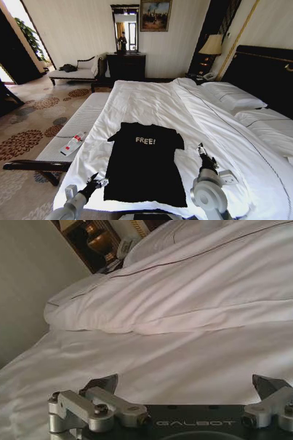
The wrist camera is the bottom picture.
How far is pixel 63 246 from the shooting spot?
3.549m

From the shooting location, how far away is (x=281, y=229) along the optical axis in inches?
19.72

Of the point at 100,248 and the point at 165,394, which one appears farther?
the point at 100,248

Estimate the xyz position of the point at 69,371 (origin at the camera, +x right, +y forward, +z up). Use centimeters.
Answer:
(-22.2, 86.2, -11.9)

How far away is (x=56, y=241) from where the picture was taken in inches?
138.54

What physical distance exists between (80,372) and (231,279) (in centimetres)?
48.7

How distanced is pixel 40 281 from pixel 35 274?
8.8 centimetres

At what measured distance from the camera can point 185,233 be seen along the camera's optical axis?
4.311 feet

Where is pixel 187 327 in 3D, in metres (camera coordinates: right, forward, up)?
(0.091, 0.624, 0.006)

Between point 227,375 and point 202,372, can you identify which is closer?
point 227,375

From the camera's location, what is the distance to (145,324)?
73.9cm

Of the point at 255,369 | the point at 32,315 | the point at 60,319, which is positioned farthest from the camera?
the point at 32,315

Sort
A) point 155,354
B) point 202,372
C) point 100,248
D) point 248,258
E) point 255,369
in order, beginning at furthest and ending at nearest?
point 100,248, point 155,354, point 248,258, point 202,372, point 255,369

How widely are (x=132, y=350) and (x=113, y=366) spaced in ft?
0.203

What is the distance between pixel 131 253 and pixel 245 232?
1.234m

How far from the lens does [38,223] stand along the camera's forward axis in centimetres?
340.5

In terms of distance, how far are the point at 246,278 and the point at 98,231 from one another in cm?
213.5

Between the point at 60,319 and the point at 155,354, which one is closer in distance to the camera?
the point at 155,354

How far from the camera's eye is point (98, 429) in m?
0.117

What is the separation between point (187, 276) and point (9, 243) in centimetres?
319.8

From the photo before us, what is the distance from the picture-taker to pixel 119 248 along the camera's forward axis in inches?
90.29

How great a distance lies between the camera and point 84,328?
117.0 cm

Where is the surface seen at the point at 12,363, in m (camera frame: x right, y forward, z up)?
(-0.654, 1.473, -0.165)
